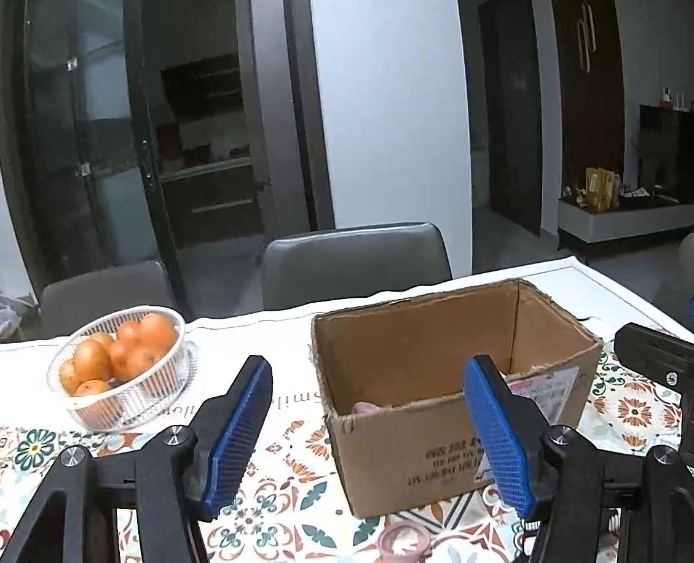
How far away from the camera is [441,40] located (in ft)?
4.00

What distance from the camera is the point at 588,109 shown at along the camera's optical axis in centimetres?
206.8

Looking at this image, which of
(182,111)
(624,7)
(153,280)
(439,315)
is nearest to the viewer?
(439,315)

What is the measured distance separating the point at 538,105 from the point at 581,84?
42.5 centimetres

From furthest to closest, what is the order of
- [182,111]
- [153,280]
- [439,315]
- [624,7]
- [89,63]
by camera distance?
[182,111]
[624,7]
[89,63]
[153,280]
[439,315]

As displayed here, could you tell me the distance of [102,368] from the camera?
0.47 metres

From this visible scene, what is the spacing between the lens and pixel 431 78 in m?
1.28

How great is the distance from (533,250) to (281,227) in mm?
1863

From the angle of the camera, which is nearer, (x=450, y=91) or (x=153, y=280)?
(x=153, y=280)

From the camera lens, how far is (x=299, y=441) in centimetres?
40.8

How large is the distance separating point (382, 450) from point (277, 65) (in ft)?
4.89

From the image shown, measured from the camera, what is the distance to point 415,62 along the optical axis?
124.9 cm

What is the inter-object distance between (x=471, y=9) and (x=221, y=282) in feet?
10.90

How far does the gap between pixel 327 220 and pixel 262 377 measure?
1414 millimetres

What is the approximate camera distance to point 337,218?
1.48 metres

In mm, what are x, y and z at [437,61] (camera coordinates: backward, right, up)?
(-1253, 341, 849)

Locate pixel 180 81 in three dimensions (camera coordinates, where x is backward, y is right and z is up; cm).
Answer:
(-288.4, -156.3, 181.4)

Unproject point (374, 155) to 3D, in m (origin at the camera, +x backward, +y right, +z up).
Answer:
(-1.389, 0.103, 0.484)

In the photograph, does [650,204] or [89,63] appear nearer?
[89,63]

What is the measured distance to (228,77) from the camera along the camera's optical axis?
2928mm

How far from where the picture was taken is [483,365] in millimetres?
105

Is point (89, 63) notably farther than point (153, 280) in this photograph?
Yes

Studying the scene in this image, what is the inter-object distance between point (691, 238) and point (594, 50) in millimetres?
2344
